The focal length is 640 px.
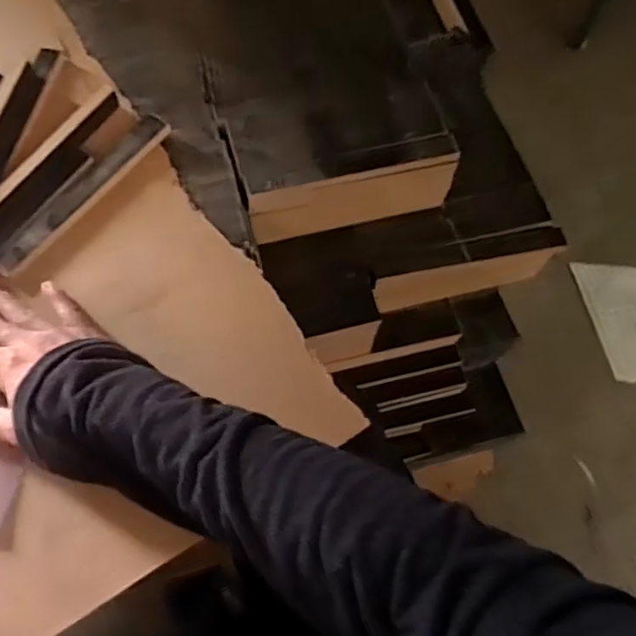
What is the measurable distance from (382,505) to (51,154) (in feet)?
1.22

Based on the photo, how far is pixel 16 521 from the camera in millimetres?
393

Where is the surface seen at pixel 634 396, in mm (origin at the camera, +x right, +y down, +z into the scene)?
(514, 130, 1076)

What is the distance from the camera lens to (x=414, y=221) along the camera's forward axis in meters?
0.60

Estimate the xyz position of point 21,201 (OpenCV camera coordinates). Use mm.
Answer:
(-224, -88, 471)

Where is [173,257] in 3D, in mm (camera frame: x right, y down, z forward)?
(-106, -44, 462)

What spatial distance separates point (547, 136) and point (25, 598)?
4.714 ft

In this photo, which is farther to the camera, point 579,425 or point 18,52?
point 579,425

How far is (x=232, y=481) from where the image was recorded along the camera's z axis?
32.9 centimetres

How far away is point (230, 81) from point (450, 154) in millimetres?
196

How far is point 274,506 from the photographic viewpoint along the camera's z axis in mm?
322

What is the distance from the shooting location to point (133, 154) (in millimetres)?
499

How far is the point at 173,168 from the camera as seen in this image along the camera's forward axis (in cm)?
50.5

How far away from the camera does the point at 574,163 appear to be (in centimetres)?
141.3

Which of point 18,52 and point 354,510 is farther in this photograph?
point 18,52

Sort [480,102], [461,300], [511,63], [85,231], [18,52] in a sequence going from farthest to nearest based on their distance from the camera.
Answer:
[511,63] > [461,300] > [480,102] > [18,52] > [85,231]

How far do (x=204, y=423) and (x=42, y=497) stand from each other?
0.14m

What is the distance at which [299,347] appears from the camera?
44.6 cm

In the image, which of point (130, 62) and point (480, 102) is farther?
point (480, 102)

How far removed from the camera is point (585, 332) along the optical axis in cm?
114.6

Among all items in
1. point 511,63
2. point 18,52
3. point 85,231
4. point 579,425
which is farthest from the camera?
point 511,63

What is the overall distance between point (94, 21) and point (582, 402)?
3.214 feet

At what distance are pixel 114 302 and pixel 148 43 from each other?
0.26 meters
